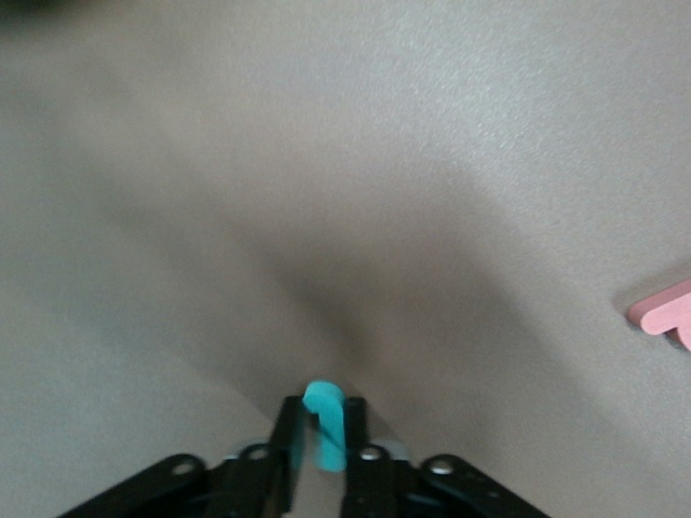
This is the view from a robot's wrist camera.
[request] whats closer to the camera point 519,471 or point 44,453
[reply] point 519,471
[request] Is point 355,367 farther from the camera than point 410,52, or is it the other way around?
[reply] point 355,367
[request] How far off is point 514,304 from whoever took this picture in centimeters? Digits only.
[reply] 14
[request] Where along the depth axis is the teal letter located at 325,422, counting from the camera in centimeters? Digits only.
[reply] 15
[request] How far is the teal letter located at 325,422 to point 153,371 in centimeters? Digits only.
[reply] 7
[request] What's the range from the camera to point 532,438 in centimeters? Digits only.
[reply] 15
